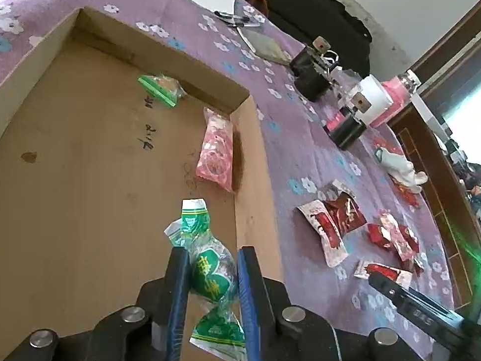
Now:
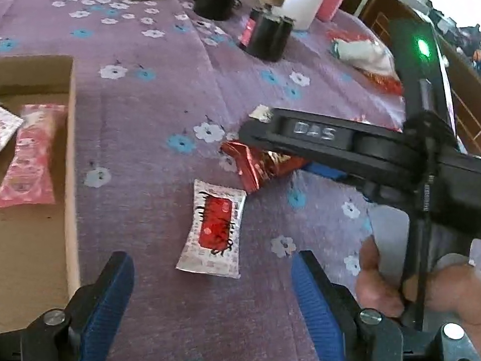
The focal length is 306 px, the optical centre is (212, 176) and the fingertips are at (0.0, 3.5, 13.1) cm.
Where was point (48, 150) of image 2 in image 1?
[232, 153]
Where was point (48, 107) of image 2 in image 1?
[225, 119]
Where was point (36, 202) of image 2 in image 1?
[222, 185]
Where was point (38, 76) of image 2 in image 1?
[216, 90]
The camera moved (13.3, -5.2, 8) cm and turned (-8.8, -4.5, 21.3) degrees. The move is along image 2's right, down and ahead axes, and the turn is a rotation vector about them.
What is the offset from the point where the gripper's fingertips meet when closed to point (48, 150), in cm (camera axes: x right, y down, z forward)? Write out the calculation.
In image 1: (232, 153)
Lens distortion: too large to triangulate
Depth by eye ≈ 18.5 cm
Right of the camera ≈ -11.0 cm
Down from the camera ≈ -1.8 cm
From the fingertips = (right, down, depth) - fingertips = (-11.0, -1.8, 18.5) - (0.0, 3.5, 13.1) = (-11.0, -5.3, 5.4) cm
Between the fingers? no
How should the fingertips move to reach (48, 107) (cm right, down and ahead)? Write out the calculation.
In image 1: (225, 119)
Lens distortion: too large to triangulate
Depth by eye ≈ 20.9 cm
Right of the camera ≈ -12.7 cm
Down from the camera ≈ -5.4 cm
From the fingertips = (right, down, depth) - fingertips = (-12.7, -5.4, 20.9) - (0.0, 3.5, 13.1) = (-12.7, -8.9, 7.8) cm
Between the fingers? no
